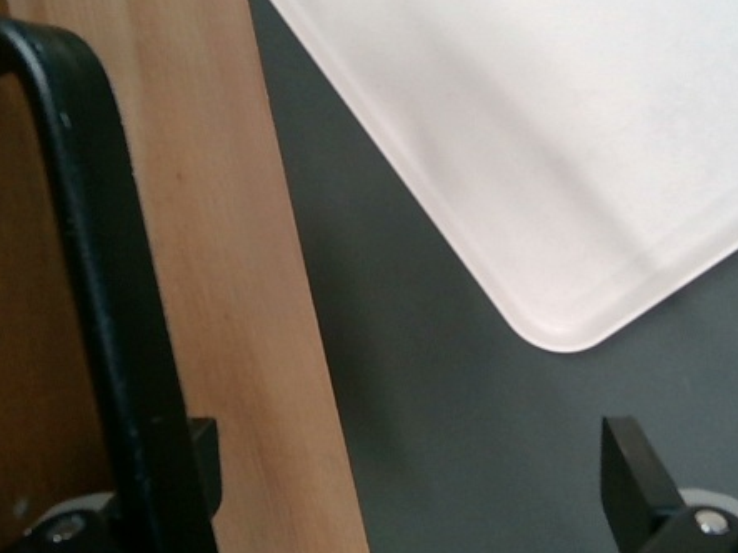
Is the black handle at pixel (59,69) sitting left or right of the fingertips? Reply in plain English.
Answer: For alignment with the black handle at pixel (59,69), the direction of travel is left.
